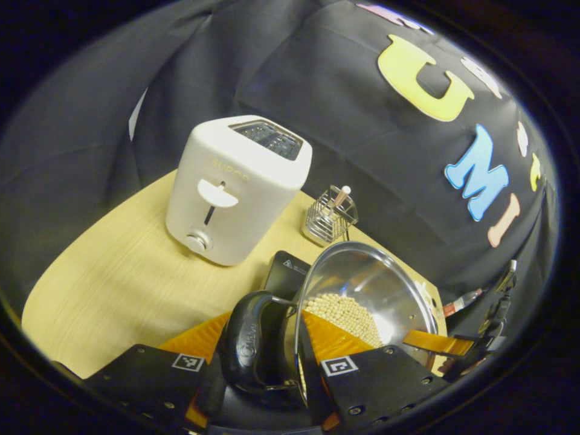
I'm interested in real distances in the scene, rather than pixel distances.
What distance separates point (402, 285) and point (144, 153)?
0.836 metres

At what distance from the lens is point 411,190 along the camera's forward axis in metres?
0.502

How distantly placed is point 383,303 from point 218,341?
0.291 m

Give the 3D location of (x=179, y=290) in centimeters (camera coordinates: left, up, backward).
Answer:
(11.8, -9.0, -17.1)

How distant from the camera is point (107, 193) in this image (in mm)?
402

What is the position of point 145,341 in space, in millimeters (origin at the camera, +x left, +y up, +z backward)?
(130, -132, -103)

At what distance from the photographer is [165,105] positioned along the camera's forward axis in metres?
0.397

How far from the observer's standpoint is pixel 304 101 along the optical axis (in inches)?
15.57

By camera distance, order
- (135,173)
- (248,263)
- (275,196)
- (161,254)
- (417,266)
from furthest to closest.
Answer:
(417,266), (135,173), (248,263), (161,254), (275,196)

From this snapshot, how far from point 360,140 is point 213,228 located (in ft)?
1.444

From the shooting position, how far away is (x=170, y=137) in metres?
0.469

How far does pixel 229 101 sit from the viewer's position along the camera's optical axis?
1.331 feet

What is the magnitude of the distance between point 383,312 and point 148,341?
0.341 meters

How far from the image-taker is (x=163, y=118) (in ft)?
1.394

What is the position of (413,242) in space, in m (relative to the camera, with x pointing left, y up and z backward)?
(-0.471, -0.102, -0.618)

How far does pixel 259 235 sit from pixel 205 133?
129 millimetres

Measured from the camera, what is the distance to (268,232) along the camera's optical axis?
331 millimetres

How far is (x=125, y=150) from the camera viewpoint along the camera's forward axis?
1.399 ft

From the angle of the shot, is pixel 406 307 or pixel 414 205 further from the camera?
pixel 414 205

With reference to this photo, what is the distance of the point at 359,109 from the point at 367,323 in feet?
1.690

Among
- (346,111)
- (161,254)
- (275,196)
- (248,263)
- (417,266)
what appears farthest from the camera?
(417,266)

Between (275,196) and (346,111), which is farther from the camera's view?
(346,111)

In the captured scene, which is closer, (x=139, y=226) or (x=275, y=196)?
(x=275, y=196)
